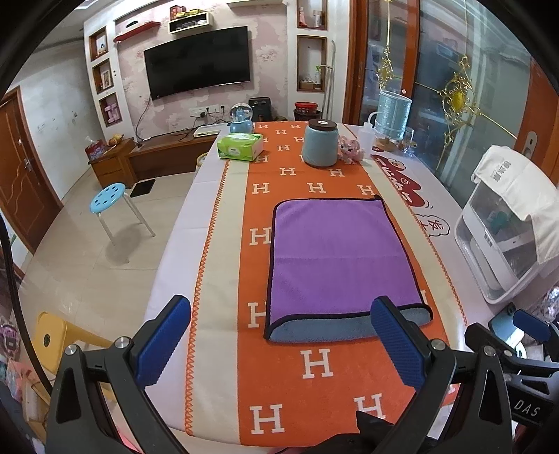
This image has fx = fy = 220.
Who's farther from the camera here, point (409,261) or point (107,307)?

That's point (107,307).

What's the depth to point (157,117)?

I'd say 74.5 inches.

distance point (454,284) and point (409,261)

5.2 inches or so.

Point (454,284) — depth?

Depth: 13.9 inches.

